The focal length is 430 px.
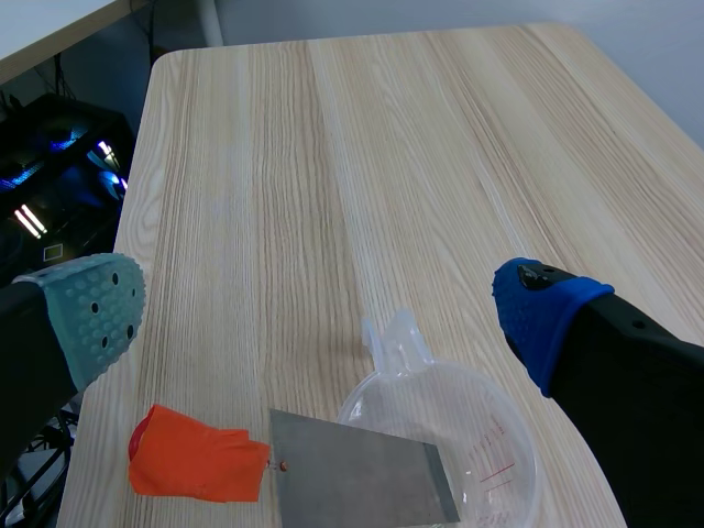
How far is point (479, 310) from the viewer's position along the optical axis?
0.332m

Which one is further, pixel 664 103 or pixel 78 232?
pixel 78 232

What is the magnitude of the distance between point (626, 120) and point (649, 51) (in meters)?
0.197

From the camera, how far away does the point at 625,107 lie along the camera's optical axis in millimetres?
495

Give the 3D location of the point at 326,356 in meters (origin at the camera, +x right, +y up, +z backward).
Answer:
(-0.023, -0.068, -0.309)

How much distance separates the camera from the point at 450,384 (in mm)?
218

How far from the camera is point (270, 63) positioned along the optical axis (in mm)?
544

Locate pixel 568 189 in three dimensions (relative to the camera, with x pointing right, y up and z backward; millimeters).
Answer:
(203, 69, -412)

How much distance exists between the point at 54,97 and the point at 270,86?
2.288ft

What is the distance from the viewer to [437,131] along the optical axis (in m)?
0.465

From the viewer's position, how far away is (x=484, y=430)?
0.230 metres

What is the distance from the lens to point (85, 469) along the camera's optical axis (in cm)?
26.3

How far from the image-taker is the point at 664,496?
0.227 ft

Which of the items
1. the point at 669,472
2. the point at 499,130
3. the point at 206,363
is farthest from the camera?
the point at 499,130

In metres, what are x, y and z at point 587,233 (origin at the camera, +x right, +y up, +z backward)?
(0.204, 0.025, -0.379)

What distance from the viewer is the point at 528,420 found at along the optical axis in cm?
28.2

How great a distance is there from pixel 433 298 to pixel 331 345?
8.9 cm

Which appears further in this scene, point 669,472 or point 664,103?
point 664,103

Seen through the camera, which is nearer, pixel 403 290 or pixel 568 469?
pixel 568 469

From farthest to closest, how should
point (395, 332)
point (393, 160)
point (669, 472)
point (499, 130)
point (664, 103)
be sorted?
point (664, 103), point (499, 130), point (393, 160), point (395, 332), point (669, 472)

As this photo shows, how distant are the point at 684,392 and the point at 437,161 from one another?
39.3 centimetres

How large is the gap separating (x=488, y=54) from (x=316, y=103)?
0.247 metres

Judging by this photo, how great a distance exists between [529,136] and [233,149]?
1.032ft
